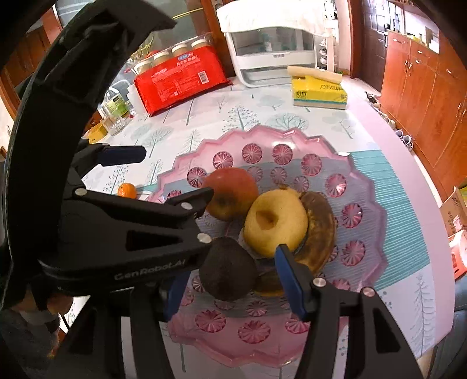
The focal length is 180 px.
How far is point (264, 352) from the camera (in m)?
0.10
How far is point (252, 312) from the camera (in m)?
0.15
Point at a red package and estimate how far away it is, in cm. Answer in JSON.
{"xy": [188, 74], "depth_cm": 44.7}
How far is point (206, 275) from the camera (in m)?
0.16
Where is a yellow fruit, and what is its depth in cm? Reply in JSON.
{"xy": [276, 220], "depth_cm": 16.3}
